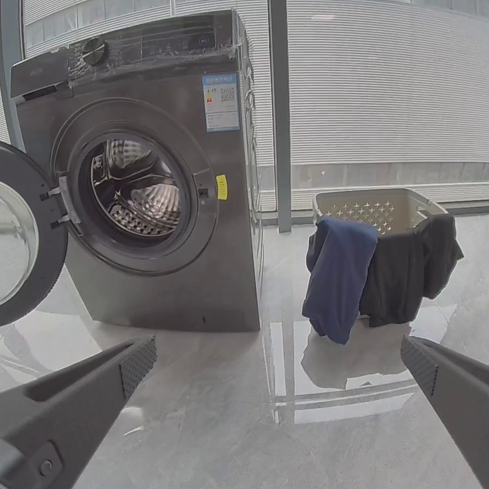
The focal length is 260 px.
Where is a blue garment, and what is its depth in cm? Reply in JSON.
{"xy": [340, 246], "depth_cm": 61.6}
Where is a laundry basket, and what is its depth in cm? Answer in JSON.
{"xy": [394, 210], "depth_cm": 89.9}
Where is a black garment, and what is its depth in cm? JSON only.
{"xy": [411, 264], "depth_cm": 65.9}
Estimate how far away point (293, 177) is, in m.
1.389
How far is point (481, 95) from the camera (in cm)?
120.7
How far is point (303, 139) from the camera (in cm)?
130.6
